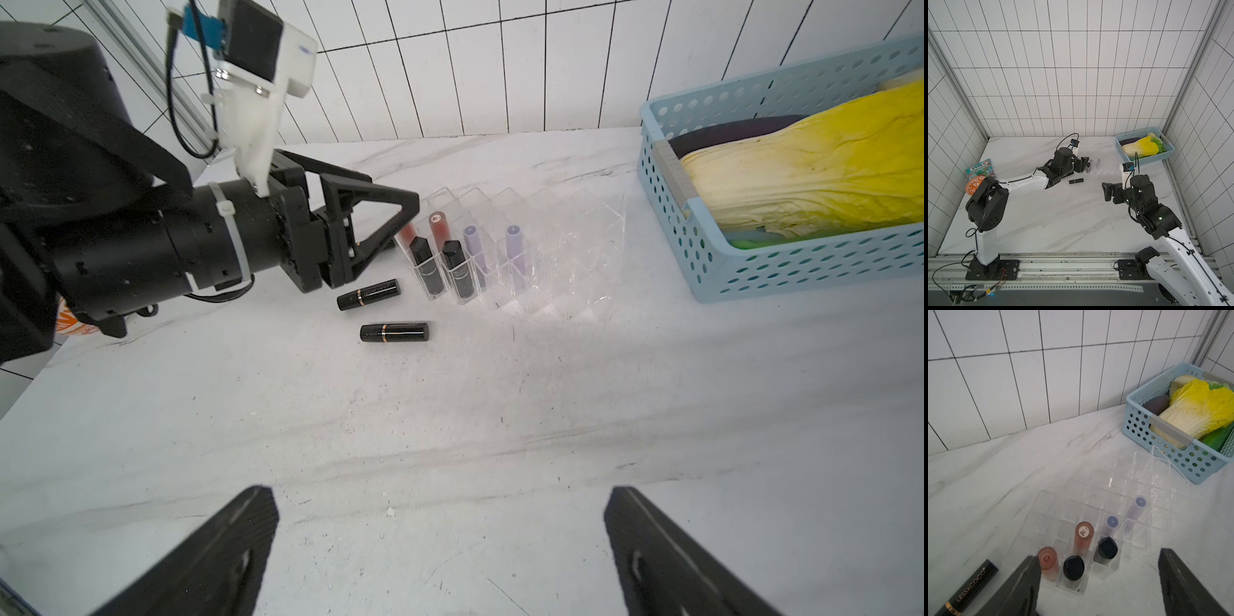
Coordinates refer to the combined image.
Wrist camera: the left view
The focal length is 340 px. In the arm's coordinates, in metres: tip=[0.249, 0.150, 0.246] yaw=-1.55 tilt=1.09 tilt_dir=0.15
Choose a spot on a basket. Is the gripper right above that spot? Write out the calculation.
Basket: pixel (670, 224)
Where the gripper would land: (507, 548)
Offset right in the picture: about 0.200 m
Offset up in the picture: about 0.264 m
Picture right, in the arm's axes = (cos(yaw), sin(yaw)) = (cos(-1.55), sin(-1.55)) = (0.021, -1.000)
Picture up, in the arm's axes = (-sin(yaw), cos(yaw)) = (1.000, 0.021)
Move = offset right * picture right + offset up * picture up = 0.200 * (0.021, -1.000) + 0.264 * (1.000, 0.021) = (0.268, -0.194) m
New position = tip + move = (0.249, 0.150) + (0.268, -0.194) = (0.517, -0.044) m
Length of the move = sqrt(0.268^2 + (-0.194)^2) = 0.331 m
Lined up (within 0.02 m)? 0.331 >= 0.02, so no
